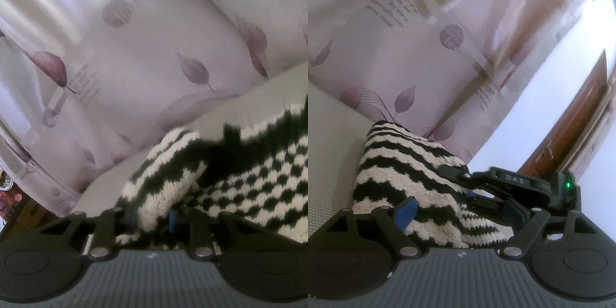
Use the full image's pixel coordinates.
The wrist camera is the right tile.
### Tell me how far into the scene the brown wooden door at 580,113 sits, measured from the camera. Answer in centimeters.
Approx. 112.1cm

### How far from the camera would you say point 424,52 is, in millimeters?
Approx. 409mm

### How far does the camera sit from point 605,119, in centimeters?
Approx. 119.4cm

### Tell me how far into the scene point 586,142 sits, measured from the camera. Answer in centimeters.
Approx. 124.6cm

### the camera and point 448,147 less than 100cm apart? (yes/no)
Yes

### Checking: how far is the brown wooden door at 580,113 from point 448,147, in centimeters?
Approx. 111.9cm

